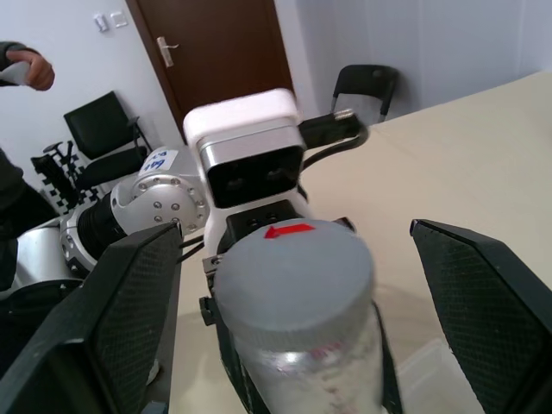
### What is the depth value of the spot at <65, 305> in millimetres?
63

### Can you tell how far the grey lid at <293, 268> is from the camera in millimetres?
94

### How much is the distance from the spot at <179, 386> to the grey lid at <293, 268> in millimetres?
277

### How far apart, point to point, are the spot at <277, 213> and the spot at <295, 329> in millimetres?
95

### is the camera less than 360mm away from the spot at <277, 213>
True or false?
True

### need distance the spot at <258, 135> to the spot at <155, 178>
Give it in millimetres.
126

